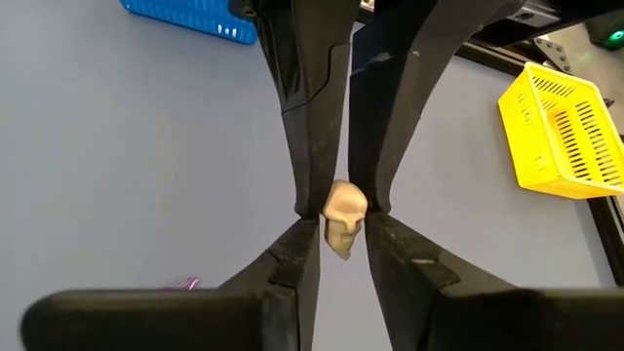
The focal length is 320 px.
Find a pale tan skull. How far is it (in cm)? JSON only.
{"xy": [343, 216], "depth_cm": 10.0}
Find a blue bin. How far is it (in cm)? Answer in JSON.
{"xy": [196, 19], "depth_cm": 30.1}
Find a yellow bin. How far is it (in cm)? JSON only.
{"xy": [570, 128], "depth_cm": 40.6}
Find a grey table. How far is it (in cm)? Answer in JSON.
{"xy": [118, 166], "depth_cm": 24.2}
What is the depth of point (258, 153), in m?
0.28
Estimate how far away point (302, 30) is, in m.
0.08
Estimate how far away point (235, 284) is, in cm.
6.0
